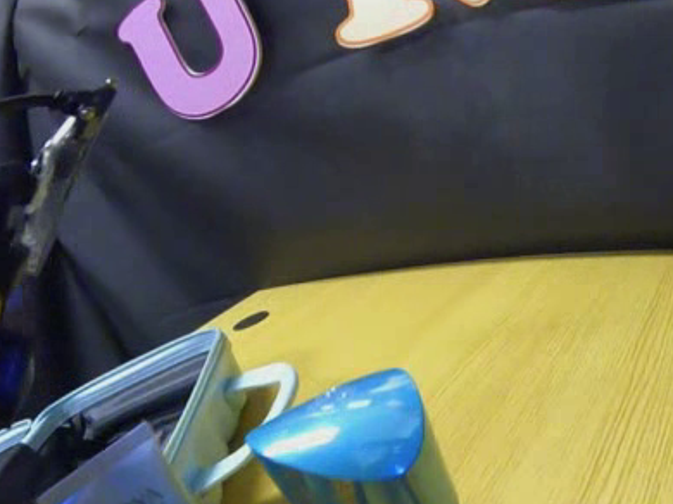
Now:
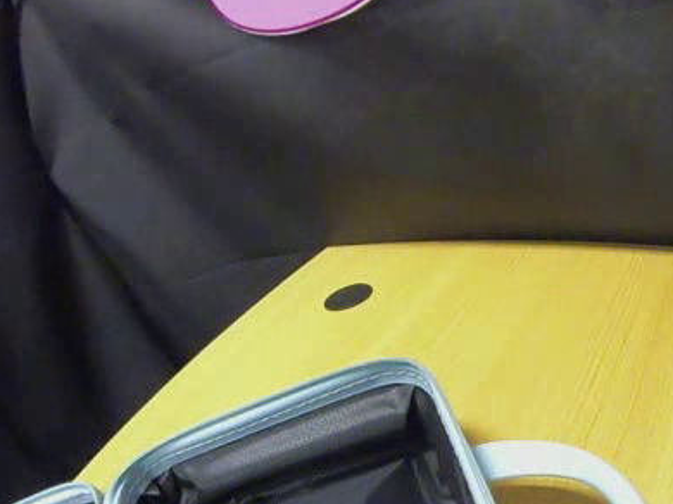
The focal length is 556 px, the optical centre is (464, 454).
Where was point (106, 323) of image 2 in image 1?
[97, 355]
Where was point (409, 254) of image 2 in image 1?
[313, 288]
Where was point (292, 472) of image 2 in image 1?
[148, 414]
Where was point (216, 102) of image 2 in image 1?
[167, 174]
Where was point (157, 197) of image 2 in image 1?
[135, 251]
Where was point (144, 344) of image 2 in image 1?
hidden
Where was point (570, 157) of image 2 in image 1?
[396, 194]
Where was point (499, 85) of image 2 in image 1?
[339, 145]
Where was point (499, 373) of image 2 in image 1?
[310, 354]
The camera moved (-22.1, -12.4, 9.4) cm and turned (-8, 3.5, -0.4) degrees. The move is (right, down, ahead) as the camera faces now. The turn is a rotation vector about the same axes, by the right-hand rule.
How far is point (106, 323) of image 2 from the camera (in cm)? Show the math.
Match in image 1: (97, 355)
Lens distortion: too large to triangulate
Estimated depth ≈ 83.1 cm
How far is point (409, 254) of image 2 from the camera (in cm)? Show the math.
Match in image 1: (313, 288)
Lens distortion: too large to triangulate
Estimated depth ≈ 64.4 cm
